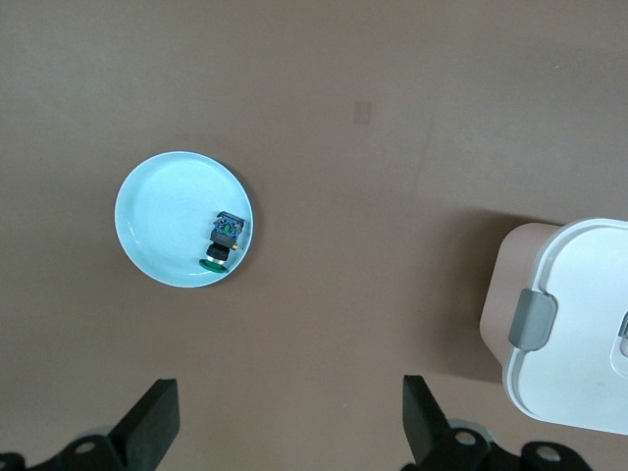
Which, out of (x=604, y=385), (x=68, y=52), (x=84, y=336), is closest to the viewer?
(x=604, y=385)

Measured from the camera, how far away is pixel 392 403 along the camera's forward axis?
1.927 ft

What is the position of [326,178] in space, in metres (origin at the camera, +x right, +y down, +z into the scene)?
(0.012, -0.083, 0.515)

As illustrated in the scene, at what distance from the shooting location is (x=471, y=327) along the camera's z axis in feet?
1.850

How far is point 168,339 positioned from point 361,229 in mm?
325

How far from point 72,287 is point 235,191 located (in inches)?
10.90

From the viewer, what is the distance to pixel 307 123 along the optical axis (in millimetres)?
500

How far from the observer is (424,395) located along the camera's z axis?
130 millimetres

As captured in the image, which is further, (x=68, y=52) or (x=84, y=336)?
(x=84, y=336)

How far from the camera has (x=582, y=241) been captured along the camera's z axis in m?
0.383

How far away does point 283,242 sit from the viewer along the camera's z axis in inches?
20.95

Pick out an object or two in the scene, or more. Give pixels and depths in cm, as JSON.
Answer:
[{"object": "pale blue plate", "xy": [157, 211], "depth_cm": 51.7}]

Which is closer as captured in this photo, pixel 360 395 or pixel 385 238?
pixel 385 238

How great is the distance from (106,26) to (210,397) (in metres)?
0.530

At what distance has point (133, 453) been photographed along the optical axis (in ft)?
0.371

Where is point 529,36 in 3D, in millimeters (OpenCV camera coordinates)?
(273, -261, 484)

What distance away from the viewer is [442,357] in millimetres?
573

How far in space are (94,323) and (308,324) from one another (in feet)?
1.025
